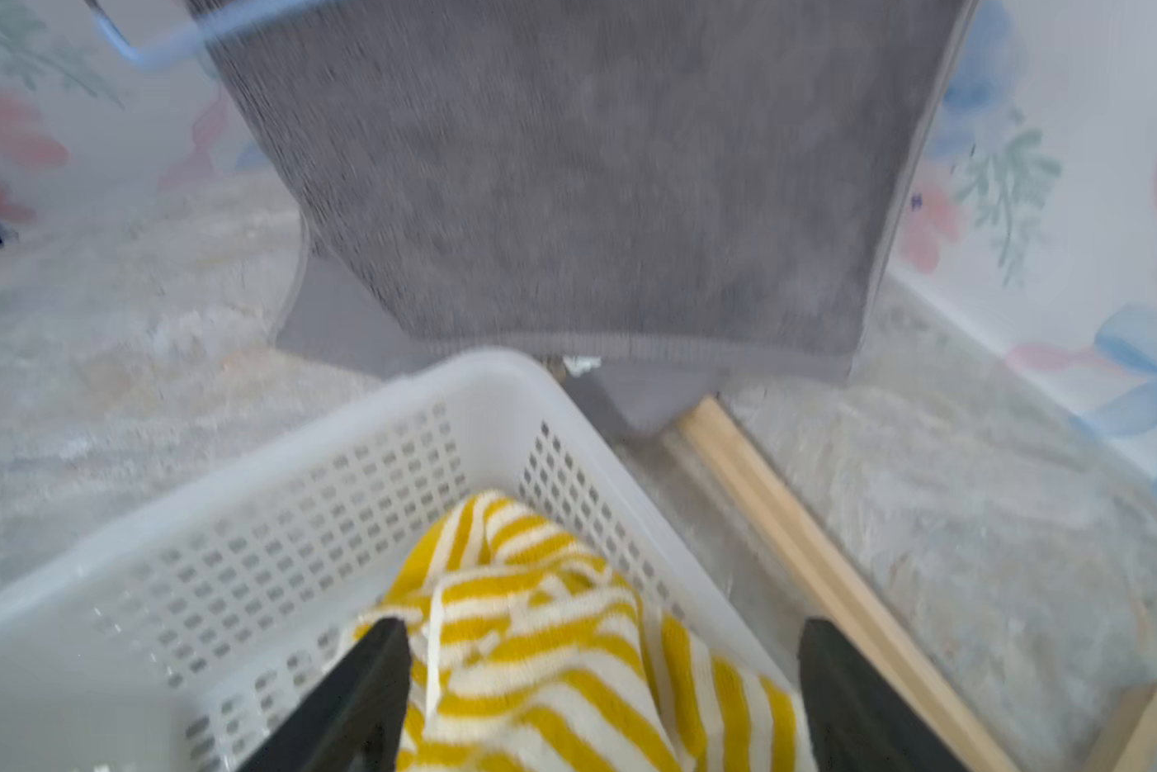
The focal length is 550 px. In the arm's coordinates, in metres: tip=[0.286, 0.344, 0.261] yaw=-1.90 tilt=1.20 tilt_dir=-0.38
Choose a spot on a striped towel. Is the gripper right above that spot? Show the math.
Striped towel: pixel (537, 660)
Where the gripper would land: (563, 749)
Error right in the image ≈ -0.011 m
Error up in the image ≈ 0.026 m
Image right, in the arm's axes = (cos(yaw), sin(yaw)) = (cos(-1.90), sin(-1.90)) = (-0.323, -0.946)
Image up, in the arm's axes = (-sin(yaw), cos(yaw)) = (0.946, -0.323)
Move = error right * image right + error up * image up = -0.011 * (-0.323, -0.946) + 0.026 * (0.946, -0.323) = (0.028, 0.002) m
Target = tip + move = (0.286, 0.344) + (0.028, 0.002) = (0.314, 0.346) m
Length of the move = sqrt(0.028^2 + 0.002^2) = 0.028 m
Lined up (within 0.02 m)? 0.028 >= 0.02, so no
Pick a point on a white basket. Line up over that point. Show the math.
White basket: pixel (263, 486)
Where the gripper would land: (563, 749)
Error right in the image ≈ -0.139 m
Error up in the image ≈ 0.090 m
Image right, in the arm's axes = (cos(yaw), sin(yaw)) = (cos(-1.90), sin(-1.90)) = (-0.323, -0.946)
Image up, in the arm's axes = (-sin(yaw), cos(yaw)) = (0.946, -0.323)
Move = error right * image right + error up * image up = -0.139 * (-0.323, -0.946) + 0.090 * (0.946, -0.323) = (0.130, 0.102) m
Target = tip + move = (0.286, 0.344) + (0.130, 0.102) = (0.416, 0.446) m
Length of the move = sqrt(0.130^2 + 0.102^2) = 0.165 m
Lined up to begin with (within 0.02 m)? 0.165 >= 0.02, so no
